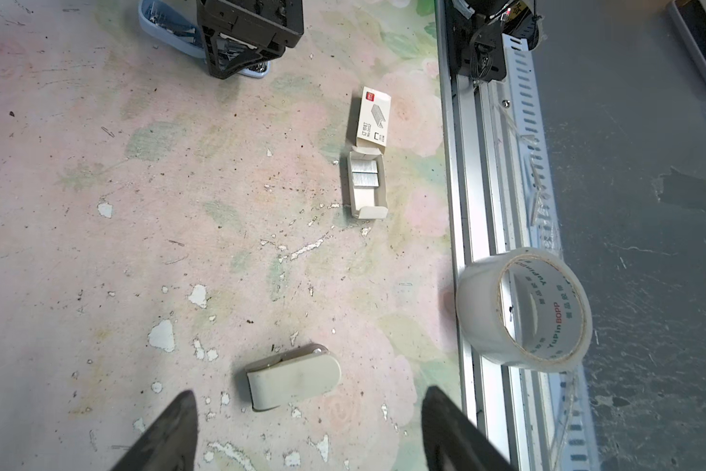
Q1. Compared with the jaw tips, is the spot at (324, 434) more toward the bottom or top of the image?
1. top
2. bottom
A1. 2

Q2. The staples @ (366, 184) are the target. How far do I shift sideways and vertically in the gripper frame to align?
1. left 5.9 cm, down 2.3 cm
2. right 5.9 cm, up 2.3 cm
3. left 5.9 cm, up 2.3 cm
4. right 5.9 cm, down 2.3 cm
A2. 4

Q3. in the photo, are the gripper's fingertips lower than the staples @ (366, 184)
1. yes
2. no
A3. 1

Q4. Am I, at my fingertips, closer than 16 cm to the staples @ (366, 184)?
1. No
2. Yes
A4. 1

